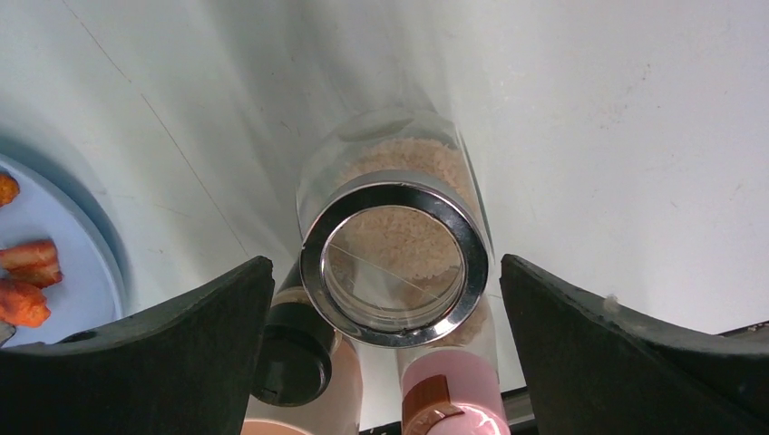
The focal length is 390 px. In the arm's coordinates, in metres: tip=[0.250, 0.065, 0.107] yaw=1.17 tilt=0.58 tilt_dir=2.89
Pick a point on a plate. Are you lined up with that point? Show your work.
Plate: pixel (43, 215)
Going straight down, the gripper lands at: (401, 200)
Gap right in the image ~ -0.234 m
Gap up in the image ~ -0.013 m
Image right, in the arm's axes = (cos(yaw), sin(yaw)) = (cos(1.17), sin(1.17)) = (0.390, 0.921)
Image up, in the arm's axes = (-sin(yaw), cos(yaw)) = (-0.921, 0.390)
Move = gap right * image right + gap up * image up = -0.234 * (0.390, 0.921) + (-0.013) * (-0.921, 0.390) = (-0.079, -0.221) m
New position = tip + move = (0.250, 0.065) + (-0.079, -0.221) = (0.171, -0.156) m
Distance to move = sqrt((-0.079)**2 + (-0.221)**2) = 0.235 m
Lined up (within 0.02 m)? 0.235 >= 0.02, so no
